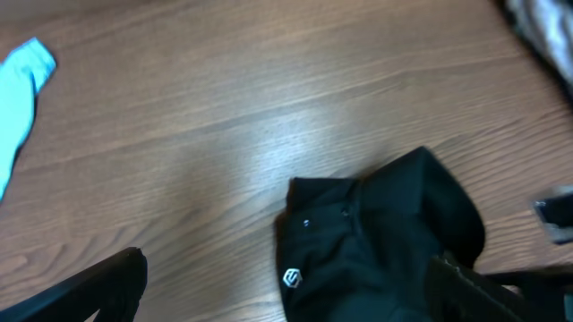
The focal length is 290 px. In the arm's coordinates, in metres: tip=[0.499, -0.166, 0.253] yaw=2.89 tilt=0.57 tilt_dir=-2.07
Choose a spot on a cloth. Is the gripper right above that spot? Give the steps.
Cloth: pixel (29, 66)
Where the gripper would land: (252, 210)
Error right in the picture ≈ -0.242 m
Error up in the picture ≈ 0.153 m
Picture right, in the arm's axes = (cos(yaw), sin(yaw)) = (cos(2.89), sin(2.89)) = (-0.969, 0.249)
Picture up, in the arm's axes = (-sin(yaw), cos(yaw)) = (-0.249, -0.969)
Move = error right × picture right + error up × picture up = -0.242 × (-0.969, 0.249) + 0.153 × (-0.249, -0.969) = (0.196, -0.209) m
Target = tip + move = (0.499, -0.166) + (0.196, -0.209) = (0.695, -0.375) m
Length of the move = √(0.196² + (-0.209)²) = 0.287 m
Lined up (within 0.02 m)? 0.287 ≥ 0.02, so no
